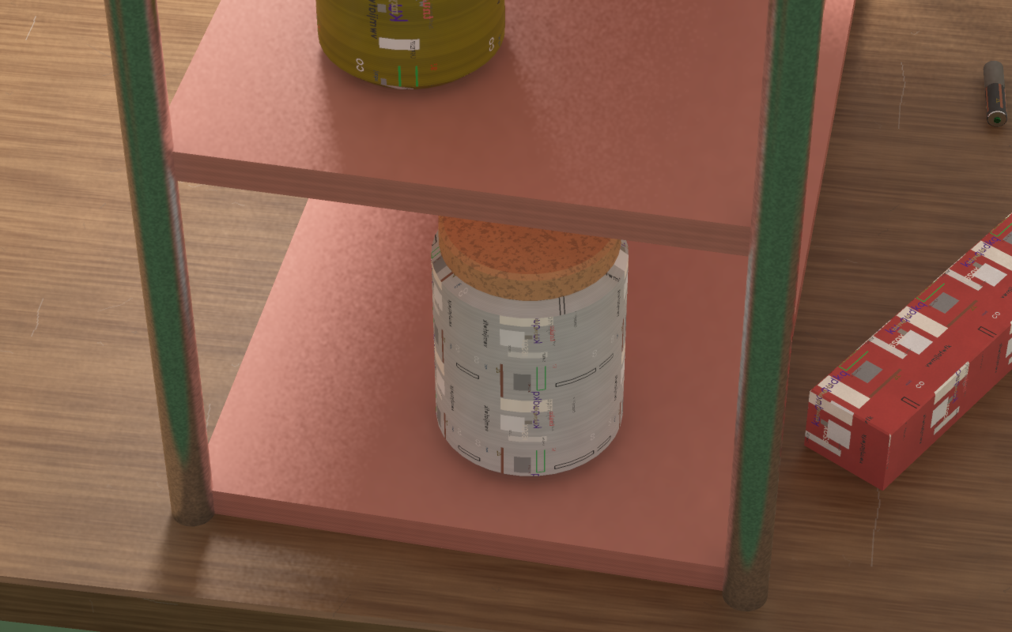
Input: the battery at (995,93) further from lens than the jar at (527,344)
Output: Yes.
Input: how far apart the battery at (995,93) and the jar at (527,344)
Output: ~38.8 centimeters.
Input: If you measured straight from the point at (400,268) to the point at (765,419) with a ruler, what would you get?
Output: ~27.6 centimeters.
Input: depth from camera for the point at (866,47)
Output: ~142.1 centimeters.
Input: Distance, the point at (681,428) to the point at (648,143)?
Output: ~19.7 centimeters.
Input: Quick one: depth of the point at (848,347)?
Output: ~124.8 centimeters.
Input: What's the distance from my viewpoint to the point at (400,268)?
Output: ~126.9 centimeters.
